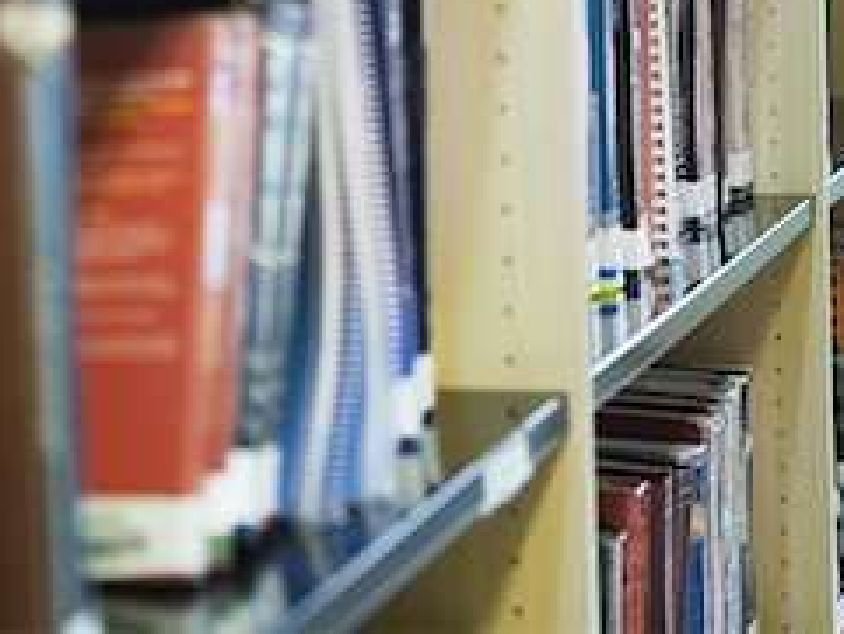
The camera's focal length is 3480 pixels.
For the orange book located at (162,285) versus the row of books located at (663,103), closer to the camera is the orange book.
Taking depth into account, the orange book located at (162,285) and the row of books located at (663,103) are 0.88 m apart.
